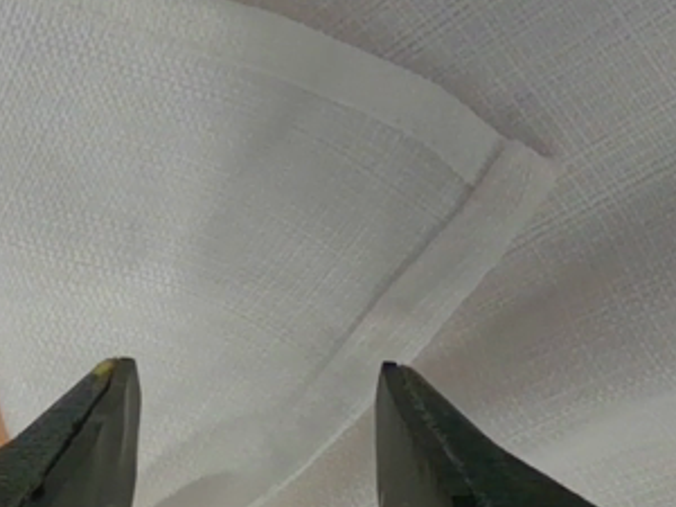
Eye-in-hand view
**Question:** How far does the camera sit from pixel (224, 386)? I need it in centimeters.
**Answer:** approx. 18.4 cm

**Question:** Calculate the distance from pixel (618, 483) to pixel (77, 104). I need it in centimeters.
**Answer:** approx. 11.9 cm

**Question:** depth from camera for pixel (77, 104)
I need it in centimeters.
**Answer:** approx. 15.1 cm

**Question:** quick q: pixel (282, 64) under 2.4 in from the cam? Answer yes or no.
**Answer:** no

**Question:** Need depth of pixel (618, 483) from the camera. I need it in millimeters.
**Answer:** approx. 185 mm

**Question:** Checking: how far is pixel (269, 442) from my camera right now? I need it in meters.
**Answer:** approx. 0.190 m

